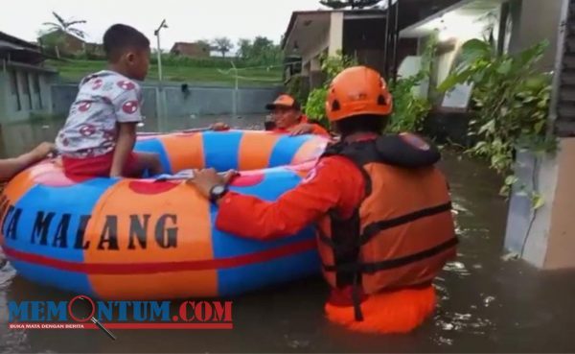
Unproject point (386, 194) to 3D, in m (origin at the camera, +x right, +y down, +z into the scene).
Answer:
(0.42, 0.07, 2.11)

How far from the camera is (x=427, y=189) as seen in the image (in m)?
2.25

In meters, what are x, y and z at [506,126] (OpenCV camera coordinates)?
(1.34, -0.31, 3.03)

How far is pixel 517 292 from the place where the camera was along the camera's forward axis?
2717mm

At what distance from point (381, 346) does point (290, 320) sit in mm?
489

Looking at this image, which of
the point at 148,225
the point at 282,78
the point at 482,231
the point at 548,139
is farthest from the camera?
the point at 282,78

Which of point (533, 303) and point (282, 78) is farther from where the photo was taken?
point (282, 78)

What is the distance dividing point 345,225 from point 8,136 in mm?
12096

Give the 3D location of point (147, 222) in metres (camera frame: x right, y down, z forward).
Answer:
(-0.67, 0.21, 2.35)

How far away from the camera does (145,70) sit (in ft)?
9.46

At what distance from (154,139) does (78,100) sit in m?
1.53

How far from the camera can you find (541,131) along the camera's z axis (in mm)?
2857

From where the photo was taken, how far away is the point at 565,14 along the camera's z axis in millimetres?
2660

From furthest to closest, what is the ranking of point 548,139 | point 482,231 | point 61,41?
1. point 61,41
2. point 482,231
3. point 548,139

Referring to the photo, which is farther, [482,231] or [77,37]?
[77,37]

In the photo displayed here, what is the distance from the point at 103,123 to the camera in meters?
2.69

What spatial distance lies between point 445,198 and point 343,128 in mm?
581

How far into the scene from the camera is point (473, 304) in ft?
8.55

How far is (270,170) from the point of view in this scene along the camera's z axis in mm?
2717

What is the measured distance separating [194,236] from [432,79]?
9.15 m

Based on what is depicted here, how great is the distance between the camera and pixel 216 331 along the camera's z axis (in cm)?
235

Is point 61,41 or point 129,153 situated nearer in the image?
point 129,153

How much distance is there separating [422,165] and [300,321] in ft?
3.18
